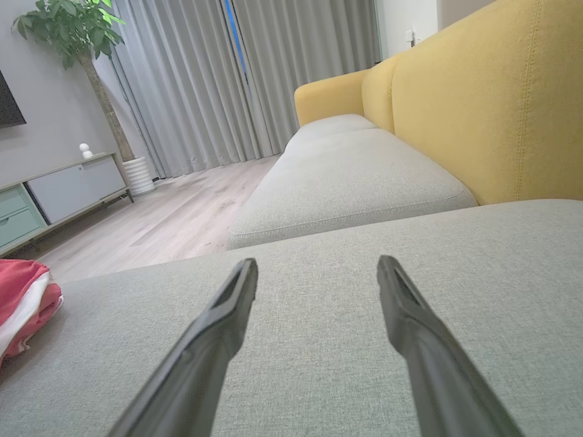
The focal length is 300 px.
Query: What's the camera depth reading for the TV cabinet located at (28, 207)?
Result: 2.03 m.
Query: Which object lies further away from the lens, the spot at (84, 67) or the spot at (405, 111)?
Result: The spot at (84, 67).
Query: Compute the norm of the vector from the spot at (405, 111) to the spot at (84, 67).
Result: 3.09 m.
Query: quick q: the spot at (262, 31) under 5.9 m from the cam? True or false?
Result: True.
